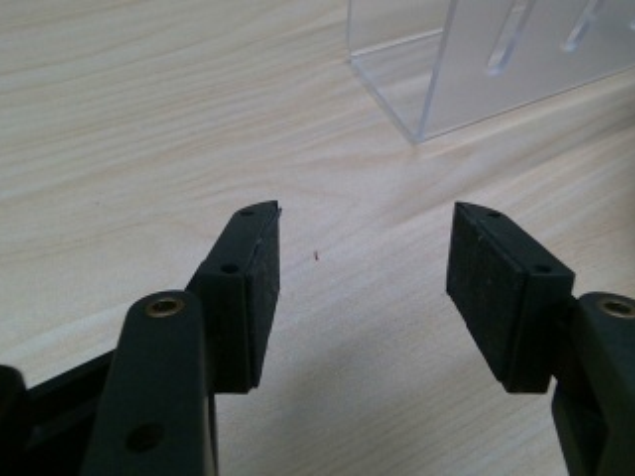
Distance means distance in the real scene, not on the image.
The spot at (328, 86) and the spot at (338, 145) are 3.8 cm apart.
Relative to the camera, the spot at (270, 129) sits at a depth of 18.8 cm.
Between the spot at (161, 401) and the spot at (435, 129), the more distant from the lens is the spot at (435, 129).
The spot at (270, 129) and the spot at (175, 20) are 9.9 cm apart.
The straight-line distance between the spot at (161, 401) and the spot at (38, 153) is 16.8 cm.
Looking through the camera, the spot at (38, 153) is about 18.1 cm away.
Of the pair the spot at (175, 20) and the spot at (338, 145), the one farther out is the spot at (175, 20).
